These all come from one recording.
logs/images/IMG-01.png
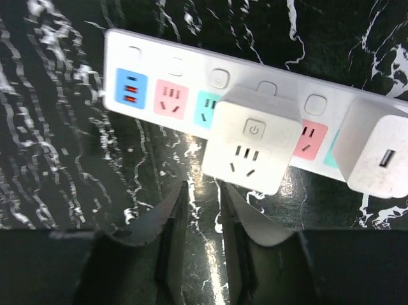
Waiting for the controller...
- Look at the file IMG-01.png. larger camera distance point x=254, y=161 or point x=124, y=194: point x=124, y=194
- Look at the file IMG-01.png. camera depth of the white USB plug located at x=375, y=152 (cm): 16
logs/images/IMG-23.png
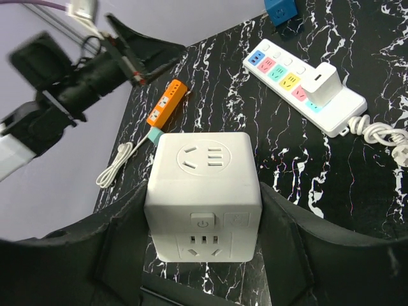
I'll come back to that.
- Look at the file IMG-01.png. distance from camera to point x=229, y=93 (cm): 19
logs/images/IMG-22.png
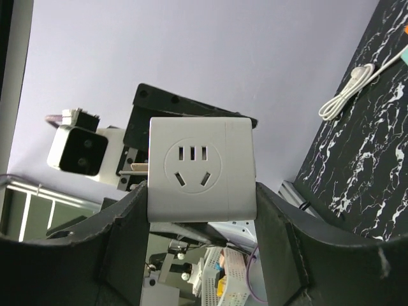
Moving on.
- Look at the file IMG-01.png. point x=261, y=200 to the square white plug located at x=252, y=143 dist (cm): 14
